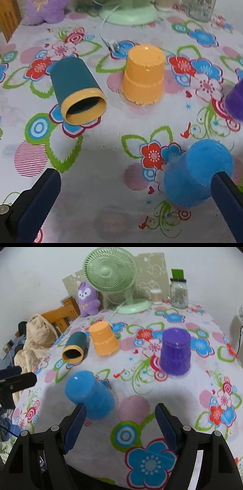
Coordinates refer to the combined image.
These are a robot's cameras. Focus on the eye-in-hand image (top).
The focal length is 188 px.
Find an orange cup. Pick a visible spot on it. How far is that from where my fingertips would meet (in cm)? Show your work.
Where the fingertips would meet: pixel (133, 166), depth ≈ 13.1 cm
Orange cup: pixel (143, 75), depth ≈ 25.2 cm
Forward = object depth − fingertip depth = 25.2 − 13.1 = 12.1 cm
Right of the fingertips ≈ 1.4 cm
Down from the fingertips ≈ -9.2 cm
Straight-line distance = √(forward² + right² + down²) = √(12.1² + 1.4² + (-9.2)²) = 15.3 cm
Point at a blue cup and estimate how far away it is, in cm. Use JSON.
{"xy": [198, 173], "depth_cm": 16.1}
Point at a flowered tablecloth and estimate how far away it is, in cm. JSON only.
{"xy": [101, 173], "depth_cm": 23.7}
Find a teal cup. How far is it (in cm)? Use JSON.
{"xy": [77, 90], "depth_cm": 24.0}
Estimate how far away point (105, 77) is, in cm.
33.5
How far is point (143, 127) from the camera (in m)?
0.28
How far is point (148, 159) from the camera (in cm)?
25.1
